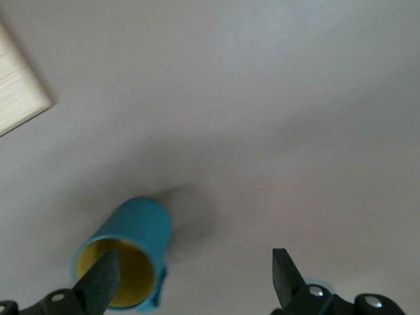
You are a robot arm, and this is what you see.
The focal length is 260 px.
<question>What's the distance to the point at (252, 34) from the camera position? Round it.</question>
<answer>around 0.28 m</answer>
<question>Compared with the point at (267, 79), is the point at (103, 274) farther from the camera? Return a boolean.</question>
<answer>false</answer>
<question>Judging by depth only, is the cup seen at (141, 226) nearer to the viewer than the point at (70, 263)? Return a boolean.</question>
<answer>true</answer>
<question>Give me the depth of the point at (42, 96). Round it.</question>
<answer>around 0.29 m</answer>
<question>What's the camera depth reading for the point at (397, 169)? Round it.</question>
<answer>around 0.30 m</answer>
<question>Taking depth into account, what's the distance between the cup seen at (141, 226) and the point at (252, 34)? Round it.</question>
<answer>around 0.23 m</answer>
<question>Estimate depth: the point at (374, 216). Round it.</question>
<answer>around 0.32 m</answer>
